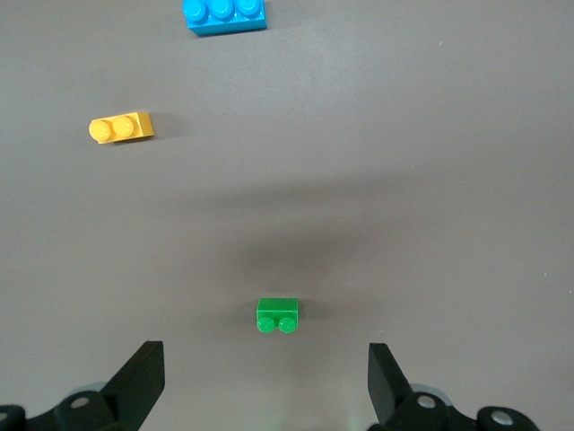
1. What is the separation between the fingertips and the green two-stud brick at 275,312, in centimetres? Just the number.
36.2
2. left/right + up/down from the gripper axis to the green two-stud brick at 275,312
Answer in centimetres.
left by 1.1 and down by 10.6
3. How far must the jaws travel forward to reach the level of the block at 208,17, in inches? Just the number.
10.6
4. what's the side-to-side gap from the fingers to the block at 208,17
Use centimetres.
left by 8.7
